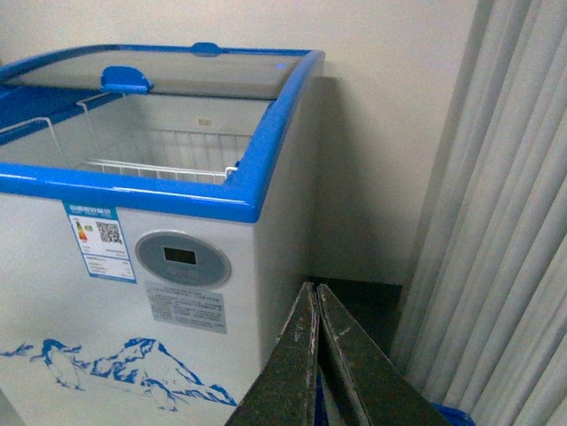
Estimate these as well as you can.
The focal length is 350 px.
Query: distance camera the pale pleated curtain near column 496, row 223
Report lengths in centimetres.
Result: 56.8
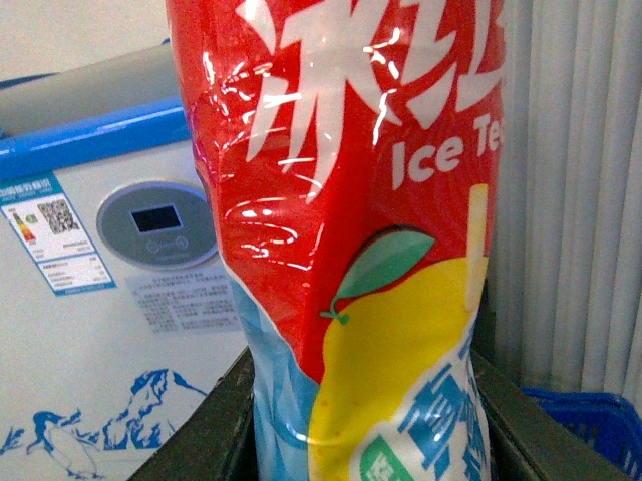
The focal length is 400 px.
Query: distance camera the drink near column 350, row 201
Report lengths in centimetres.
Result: 5.9
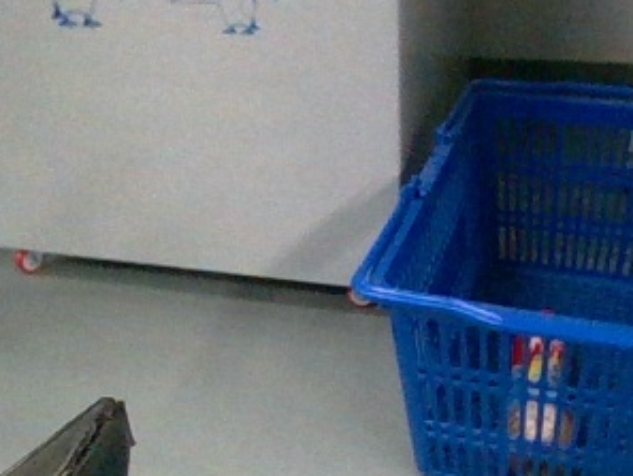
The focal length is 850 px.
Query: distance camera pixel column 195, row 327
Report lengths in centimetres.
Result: 99.4
